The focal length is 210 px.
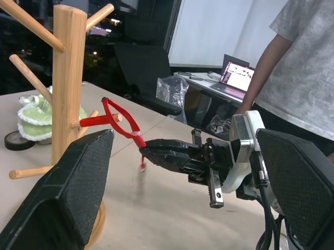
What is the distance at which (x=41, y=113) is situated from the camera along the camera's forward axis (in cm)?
42.9

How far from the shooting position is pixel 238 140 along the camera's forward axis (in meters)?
0.211

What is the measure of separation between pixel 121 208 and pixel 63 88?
0.227 m

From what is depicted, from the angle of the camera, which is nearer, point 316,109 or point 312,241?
point 312,241

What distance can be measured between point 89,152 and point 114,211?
0.987 feet

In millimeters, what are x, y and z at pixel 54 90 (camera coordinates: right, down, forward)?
(-121, -39, 220)

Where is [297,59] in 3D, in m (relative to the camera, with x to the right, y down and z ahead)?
(0.484, -0.247, 0.753)

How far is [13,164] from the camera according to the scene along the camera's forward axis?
372mm

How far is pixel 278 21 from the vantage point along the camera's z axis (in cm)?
79.8

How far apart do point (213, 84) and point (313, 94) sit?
3.221 feet

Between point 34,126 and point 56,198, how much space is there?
0.429 m

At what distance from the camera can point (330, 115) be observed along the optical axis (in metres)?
0.730

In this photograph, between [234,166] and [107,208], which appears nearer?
[234,166]

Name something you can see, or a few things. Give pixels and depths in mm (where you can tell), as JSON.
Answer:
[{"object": "laptop", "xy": [238, 78]}, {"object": "person", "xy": [298, 57], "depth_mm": 752}]

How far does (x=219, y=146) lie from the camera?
24.2cm

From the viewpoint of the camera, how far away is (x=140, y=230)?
31.9cm

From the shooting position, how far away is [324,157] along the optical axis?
68mm

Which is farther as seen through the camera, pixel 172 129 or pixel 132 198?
pixel 172 129
